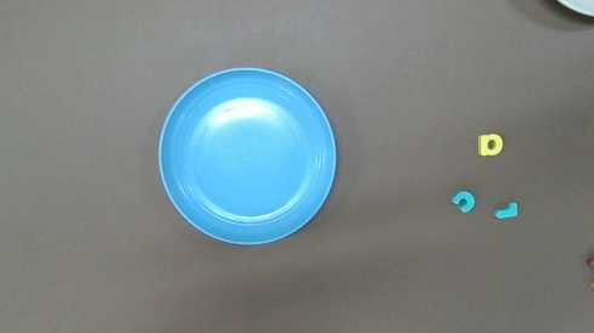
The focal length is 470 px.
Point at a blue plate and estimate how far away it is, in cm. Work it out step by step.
Position in the image: (248, 146)
Endpoints: (160, 156), (335, 156)
Size in the image = 335 - 160 = 175 px
True size ≈ 19.6 cm
Distance = focal length · true size / size in the image = 470 · 19.6 / 175 = 52.6 cm
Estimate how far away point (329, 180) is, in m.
0.530
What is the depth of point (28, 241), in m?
0.568
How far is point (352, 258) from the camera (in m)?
0.569
